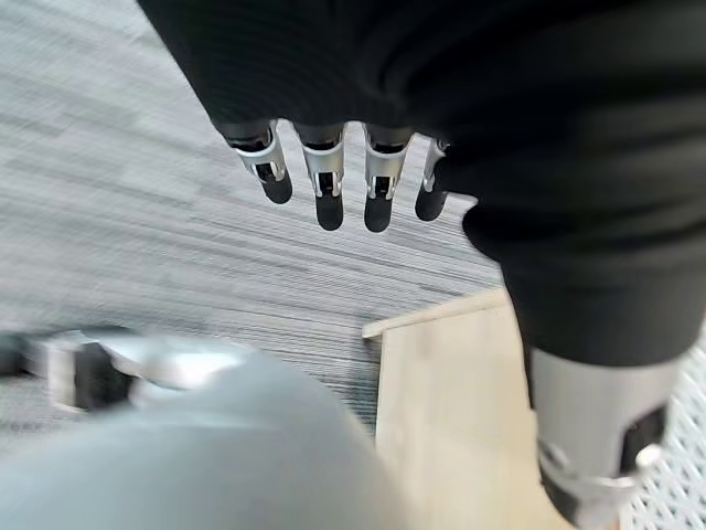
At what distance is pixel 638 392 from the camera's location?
0.229 ft

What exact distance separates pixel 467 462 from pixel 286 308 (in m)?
0.338

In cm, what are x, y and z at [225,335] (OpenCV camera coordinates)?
(-20.1, 7.5, 51.7)

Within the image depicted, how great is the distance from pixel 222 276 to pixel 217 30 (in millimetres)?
502

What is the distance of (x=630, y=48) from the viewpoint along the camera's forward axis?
0.043 metres

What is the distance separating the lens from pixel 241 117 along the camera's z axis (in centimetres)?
9.0

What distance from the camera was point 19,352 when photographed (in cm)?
40.7

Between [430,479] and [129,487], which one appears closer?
[129,487]

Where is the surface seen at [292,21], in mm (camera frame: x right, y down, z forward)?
(-12, -47, 61)

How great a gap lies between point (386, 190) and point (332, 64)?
0.110 meters

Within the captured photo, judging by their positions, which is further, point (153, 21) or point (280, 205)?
point (280, 205)

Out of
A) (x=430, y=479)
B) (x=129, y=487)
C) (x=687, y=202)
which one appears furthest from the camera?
(x=430, y=479)

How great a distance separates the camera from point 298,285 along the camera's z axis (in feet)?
1.877

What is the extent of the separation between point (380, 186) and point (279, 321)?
1.354 feet

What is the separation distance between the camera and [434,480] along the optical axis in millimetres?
387

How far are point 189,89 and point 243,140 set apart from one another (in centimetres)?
59.1

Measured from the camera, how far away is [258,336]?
532 mm

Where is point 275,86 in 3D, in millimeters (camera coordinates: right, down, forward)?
(-19, -45, 79)

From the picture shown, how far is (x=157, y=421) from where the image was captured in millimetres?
193

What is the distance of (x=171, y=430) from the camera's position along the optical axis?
7.47 inches

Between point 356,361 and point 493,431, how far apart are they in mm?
287

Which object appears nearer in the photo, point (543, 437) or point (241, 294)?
point (543, 437)

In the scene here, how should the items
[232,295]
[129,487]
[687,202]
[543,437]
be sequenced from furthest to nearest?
[232,295]
[129,487]
[543,437]
[687,202]
